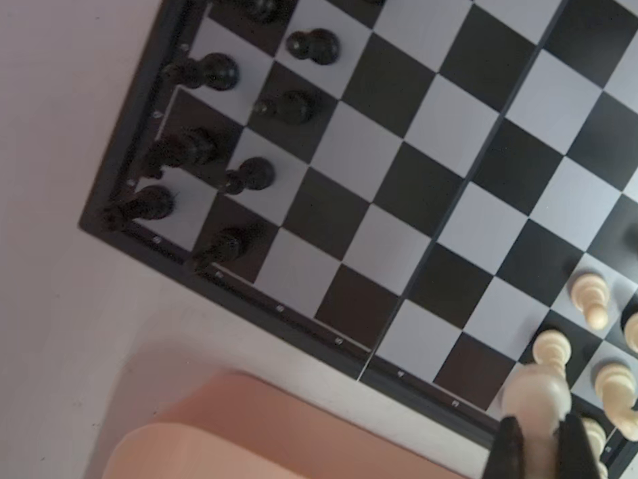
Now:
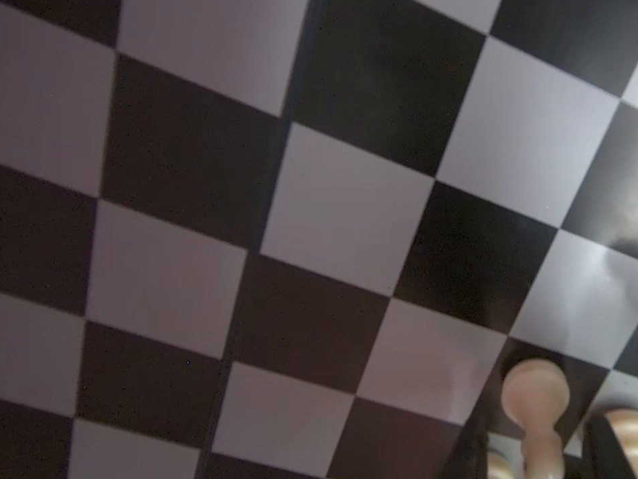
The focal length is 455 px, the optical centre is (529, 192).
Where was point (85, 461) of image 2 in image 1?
[363, 237]
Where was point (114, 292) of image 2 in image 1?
[422, 127]
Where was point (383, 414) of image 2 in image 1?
[540, 234]
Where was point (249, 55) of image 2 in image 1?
[531, 13]
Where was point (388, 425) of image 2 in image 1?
[541, 243]
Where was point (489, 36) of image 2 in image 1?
out of view
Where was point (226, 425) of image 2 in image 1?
[450, 225]
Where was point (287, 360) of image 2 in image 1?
[497, 187]
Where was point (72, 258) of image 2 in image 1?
[409, 104]
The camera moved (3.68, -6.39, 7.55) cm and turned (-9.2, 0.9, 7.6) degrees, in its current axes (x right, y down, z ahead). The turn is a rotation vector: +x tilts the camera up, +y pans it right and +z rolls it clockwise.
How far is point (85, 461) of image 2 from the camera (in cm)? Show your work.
Same point in image 1: (363, 237)
Lens distortion: small, but non-square pixels can throw off triangulation
Depth ≈ 10.8 cm
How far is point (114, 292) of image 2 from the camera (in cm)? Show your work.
Same point in image 1: (422, 127)
Lens distortion: small, but non-square pixels can throw off triangulation
Depth ≈ 9.3 cm
